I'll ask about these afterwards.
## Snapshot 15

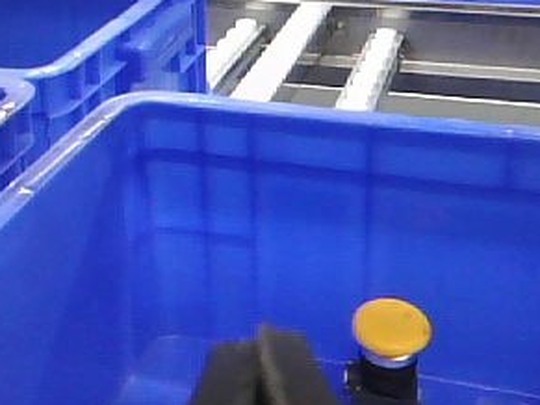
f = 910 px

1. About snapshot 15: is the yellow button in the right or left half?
right
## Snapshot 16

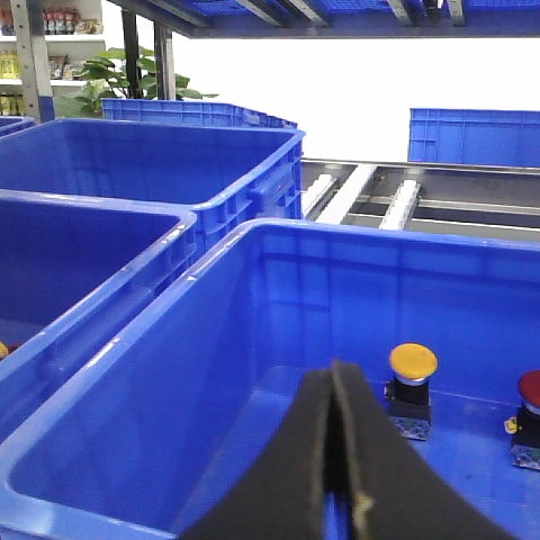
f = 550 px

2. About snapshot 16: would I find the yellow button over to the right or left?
right
